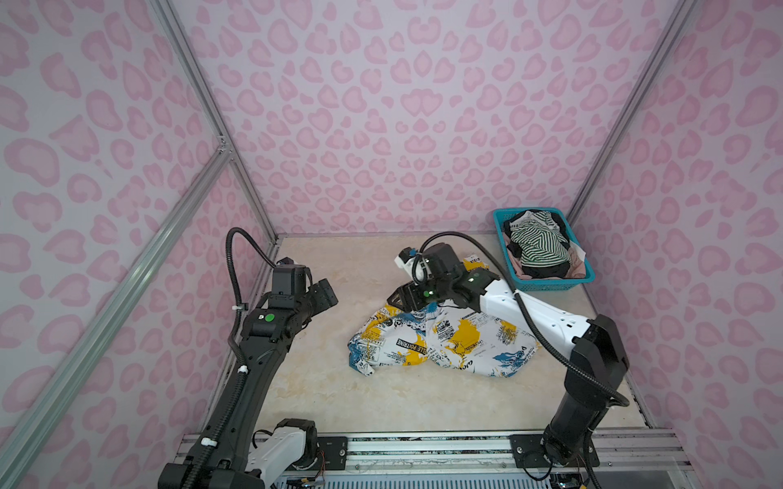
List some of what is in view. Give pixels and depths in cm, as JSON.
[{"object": "black garment in basket", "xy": [556, 270], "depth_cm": 97.9}, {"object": "green white striped garment", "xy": [539, 239], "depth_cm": 100.1}]
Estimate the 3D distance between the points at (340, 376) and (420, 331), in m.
0.263
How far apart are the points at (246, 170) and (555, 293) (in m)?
1.129
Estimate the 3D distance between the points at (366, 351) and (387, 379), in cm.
10.0
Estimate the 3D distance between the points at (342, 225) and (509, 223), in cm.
65.9
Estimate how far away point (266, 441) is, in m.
0.579
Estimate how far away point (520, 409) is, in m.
0.812
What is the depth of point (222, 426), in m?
0.403
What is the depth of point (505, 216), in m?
1.182
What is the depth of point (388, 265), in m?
1.142
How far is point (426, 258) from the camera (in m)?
0.663
